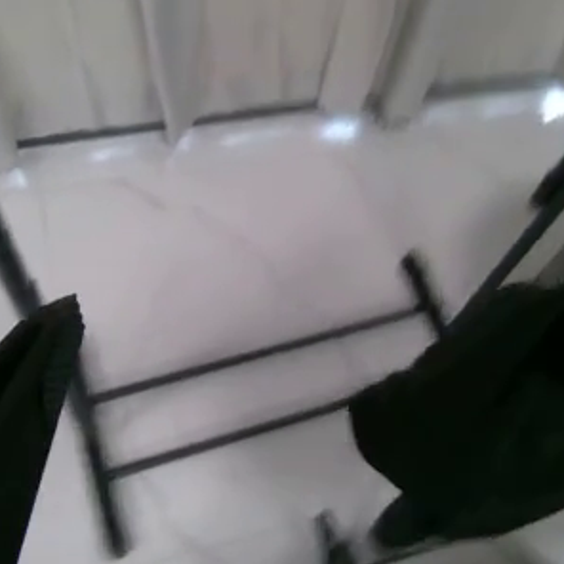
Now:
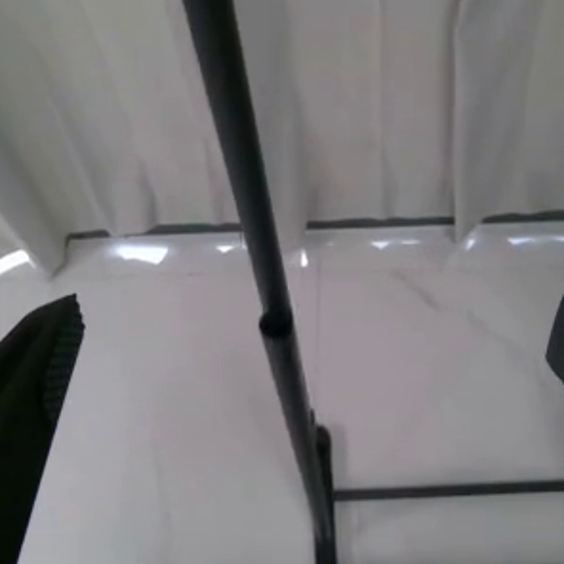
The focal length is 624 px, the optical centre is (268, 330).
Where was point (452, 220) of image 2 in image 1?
[164, 124]
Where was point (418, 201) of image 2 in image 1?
[128, 108]
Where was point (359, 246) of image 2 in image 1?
[78, 159]
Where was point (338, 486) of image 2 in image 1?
[95, 391]
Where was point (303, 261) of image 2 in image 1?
[21, 181]
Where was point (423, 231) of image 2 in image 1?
[140, 138]
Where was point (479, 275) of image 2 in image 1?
[197, 174]
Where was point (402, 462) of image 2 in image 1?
[154, 354]
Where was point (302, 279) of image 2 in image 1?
[22, 199]
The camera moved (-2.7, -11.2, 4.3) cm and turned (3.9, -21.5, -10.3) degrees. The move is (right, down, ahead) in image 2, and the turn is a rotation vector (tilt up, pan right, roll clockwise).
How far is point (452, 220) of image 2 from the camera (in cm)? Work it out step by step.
Match in image 1: (164, 124)
Lens distortion: small
Without the rotation = (164, 124) rotated by (-3.9, 21.5, 10.3) degrees = (435, 173)
Shift in y = 173 − 220 = -47 px
Pixels from centre = 173 − 330 = -157 px
Depth = (focal length × move down − pixels from centre × move ahead) ÷ shift = (624 × (-11.2) − (-157) × 4.3) ÷ (-47) = (-6988.8 − (-675.1)) ÷ (-47) = -6313.7 ÷ (-47) = 134.3 cm
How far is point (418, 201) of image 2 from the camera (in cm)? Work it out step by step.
Match in image 1: (128, 108)
Lens distortion: small
Without the rotation = (128, 108) rotated by (-3.9, 21.5, 10.3) degrees = (402, 155)
Shift in y = 155 − 201 = -46 px
Pixels from centre = 155 − 330 = -175 px
Depth = (focal length × move down − pixels from centre × move ahead) ÷ shift = (624 × (-11.2) − (-175) × 4.3) ÷ (-46) = (-6988.8 − (-752.5)) ÷ (-46) = -6236.3 ÷ (-46) = 135.6 cm
